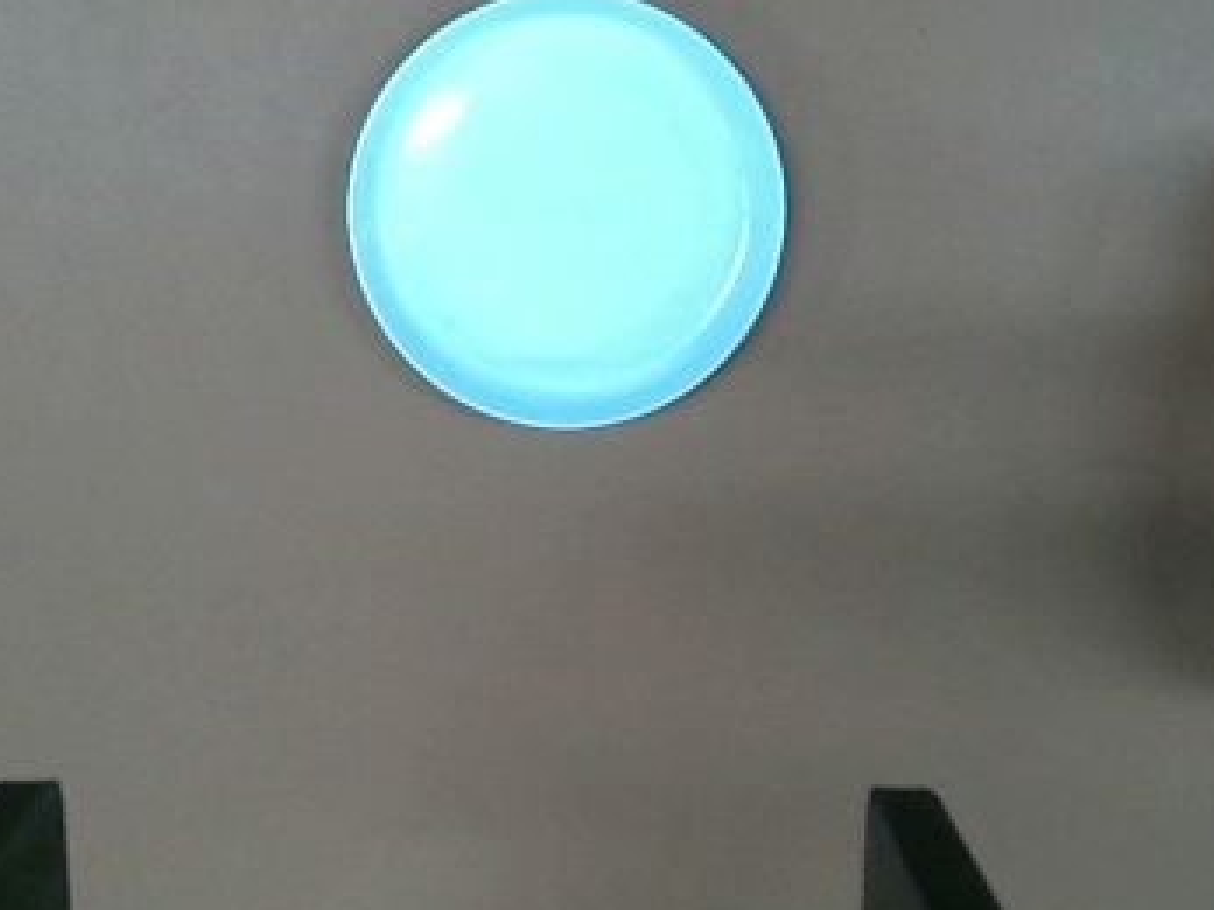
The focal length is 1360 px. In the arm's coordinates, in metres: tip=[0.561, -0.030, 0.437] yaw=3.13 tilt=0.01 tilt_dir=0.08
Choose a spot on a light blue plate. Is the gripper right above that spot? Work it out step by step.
Light blue plate: pixel (565, 211)
Going straight down, the gripper lands at: (534, 406)
Gap right in the image ~ 0.015 m
Gap up in the image ~ 0.084 m
Image right, in the arm's axes = (cos(yaw), sin(yaw)) = (cos(3.13), sin(3.13)) = (-1.000, 0.012)
Image up, in the arm's axes = (-sin(yaw), cos(yaw)) = (-0.012, -1.000)
Move = gap right * image right + gap up * image up = 0.015 * (-1.000, 0.012) + 0.084 * (-0.012, -1.000) = (-0.016, -0.084) m
Target = tip + move = (0.561, -0.030) + (-0.016, -0.084) = (0.545, -0.114) m
Distance to move = sqrt((-0.016)**2 + (-0.084)**2) = 0.086 m
Lined up (within 0.02 m)? 0.086 >= 0.02, so no
